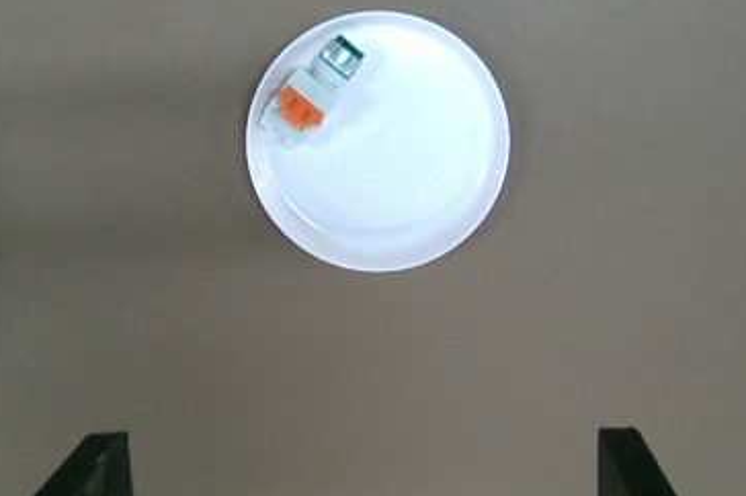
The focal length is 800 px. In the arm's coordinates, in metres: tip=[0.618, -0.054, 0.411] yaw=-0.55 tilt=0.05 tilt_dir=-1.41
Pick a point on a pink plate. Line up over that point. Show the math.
Pink plate: at (415, 205)
Going straight down, the gripper lands at: (375, 150)
Offset right in the image: about 0.028 m
Offset up in the image: about -0.042 m
Image right, in the arm's axes = (cos(yaw), sin(yaw)) = (cos(-0.55), sin(-0.55)) = (0.853, -0.523)
Image up, in the arm's axes = (-sin(yaw), cos(yaw)) = (0.523, 0.853)
Move = offset right * image right + offset up * image up = 0.028 * (0.853, -0.523) + (-0.042) * (0.523, 0.853) = (0.002, -0.050) m
Target = tip + move = (0.618, -0.054) + (0.002, -0.050) = (0.620, -0.104) m
Length of the move = sqrt(0.002^2 + (-0.050)^2) = 0.050 m
Lined up to begin with (within 0.02 m)? 0.050 >= 0.02, so no
